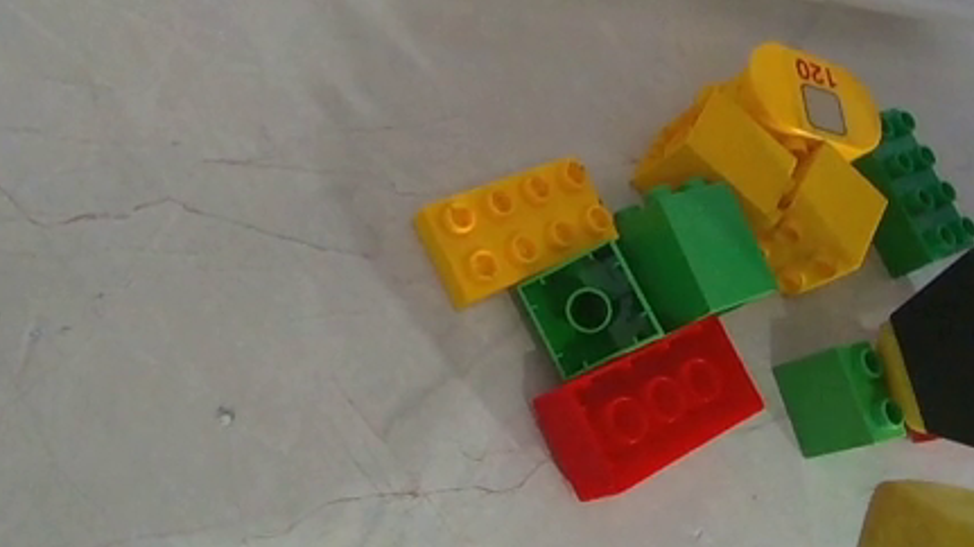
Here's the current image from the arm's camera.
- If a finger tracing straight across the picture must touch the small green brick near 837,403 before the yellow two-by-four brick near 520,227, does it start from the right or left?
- right
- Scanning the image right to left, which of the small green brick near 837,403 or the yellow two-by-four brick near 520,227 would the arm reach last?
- the yellow two-by-four brick
